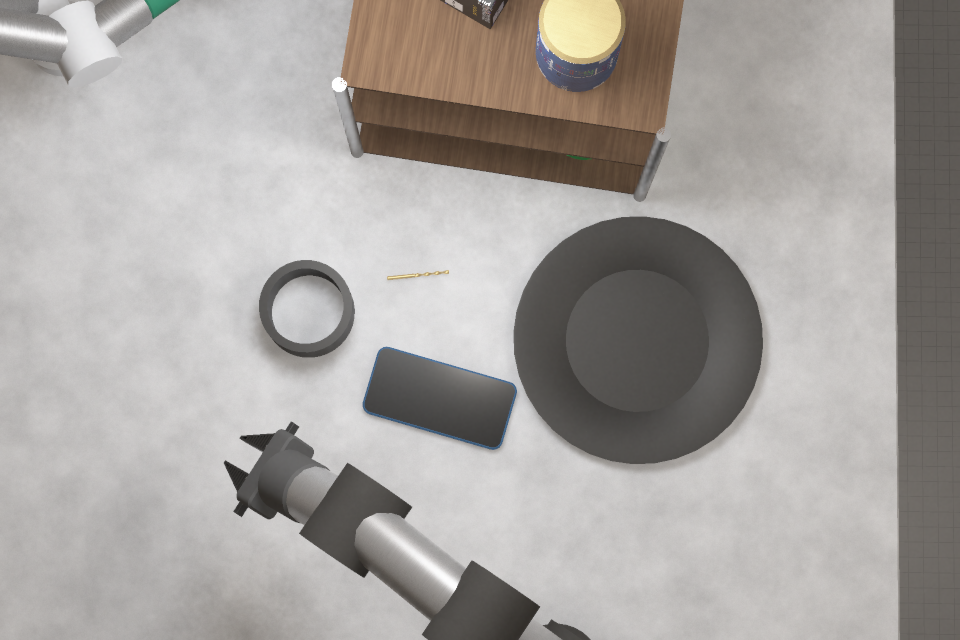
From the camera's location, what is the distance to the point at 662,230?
2207 mm

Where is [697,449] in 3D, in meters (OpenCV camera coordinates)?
(0.219, 0.130, 2.177)

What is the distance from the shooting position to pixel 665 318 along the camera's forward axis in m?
2.205

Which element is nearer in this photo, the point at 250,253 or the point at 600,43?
the point at 600,43

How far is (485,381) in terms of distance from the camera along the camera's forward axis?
219.2 cm

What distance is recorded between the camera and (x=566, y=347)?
2201 mm

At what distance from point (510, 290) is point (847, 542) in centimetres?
42.5

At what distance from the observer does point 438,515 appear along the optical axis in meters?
2.183

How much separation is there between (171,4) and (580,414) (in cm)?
57.3

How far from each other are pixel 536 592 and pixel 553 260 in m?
0.336

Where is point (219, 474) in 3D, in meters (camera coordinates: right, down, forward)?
(-0.263, 0.156, 2.188)

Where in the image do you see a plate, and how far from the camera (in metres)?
(638, 340), 2.202 metres

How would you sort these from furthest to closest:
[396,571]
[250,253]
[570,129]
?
[250,253], [570,129], [396,571]

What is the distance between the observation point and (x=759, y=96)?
2239 millimetres

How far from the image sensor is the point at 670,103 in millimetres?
2238

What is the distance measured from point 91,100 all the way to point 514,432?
1.822 ft

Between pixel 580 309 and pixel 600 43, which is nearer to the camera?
pixel 600 43

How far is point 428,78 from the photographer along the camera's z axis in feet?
6.375
